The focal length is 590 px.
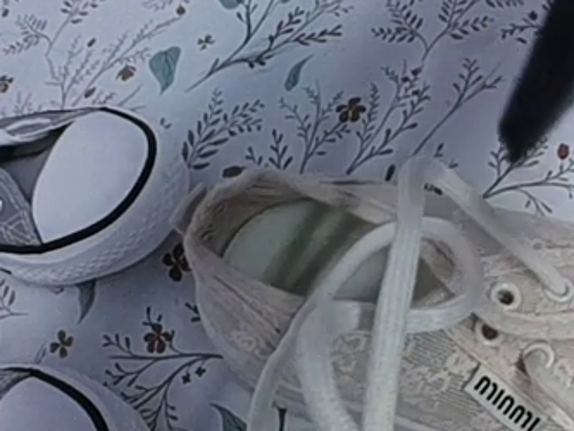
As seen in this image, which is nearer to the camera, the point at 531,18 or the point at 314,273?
the point at 314,273

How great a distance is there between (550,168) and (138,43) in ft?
0.790

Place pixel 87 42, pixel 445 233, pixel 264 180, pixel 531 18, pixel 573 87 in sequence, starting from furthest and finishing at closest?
pixel 87 42 → pixel 531 18 → pixel 264 180 → pixel 445 233 → pixel 573 87

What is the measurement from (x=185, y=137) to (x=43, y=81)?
12.3 cm

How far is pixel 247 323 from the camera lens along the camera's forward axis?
16.6 centimetres

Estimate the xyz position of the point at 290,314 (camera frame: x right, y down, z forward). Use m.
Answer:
(0.001, 0.026, 0.155)

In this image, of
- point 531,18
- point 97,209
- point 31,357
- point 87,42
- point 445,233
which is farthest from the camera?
point 87,42

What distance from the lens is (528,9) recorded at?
27.7cm

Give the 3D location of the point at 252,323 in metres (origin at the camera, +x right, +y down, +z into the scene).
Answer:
(-0.010, 0.030, 0.165)

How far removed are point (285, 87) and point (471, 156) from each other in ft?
0.329

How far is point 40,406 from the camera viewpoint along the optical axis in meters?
0.195

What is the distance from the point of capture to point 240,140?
280 mm

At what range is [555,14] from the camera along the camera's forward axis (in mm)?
65

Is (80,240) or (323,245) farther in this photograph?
(80,240)

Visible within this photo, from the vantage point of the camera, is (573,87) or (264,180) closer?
(573,87)

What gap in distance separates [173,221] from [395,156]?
10.0cm

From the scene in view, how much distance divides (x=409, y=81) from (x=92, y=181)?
0.501 feet

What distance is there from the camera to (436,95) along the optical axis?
0.265 meters

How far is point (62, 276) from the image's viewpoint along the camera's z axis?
0.799ft

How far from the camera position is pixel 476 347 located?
0.489 feet

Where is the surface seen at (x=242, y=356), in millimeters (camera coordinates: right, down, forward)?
(-14, 42, 173)

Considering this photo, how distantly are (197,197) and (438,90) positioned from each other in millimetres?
123

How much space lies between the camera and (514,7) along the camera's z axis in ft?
0.916
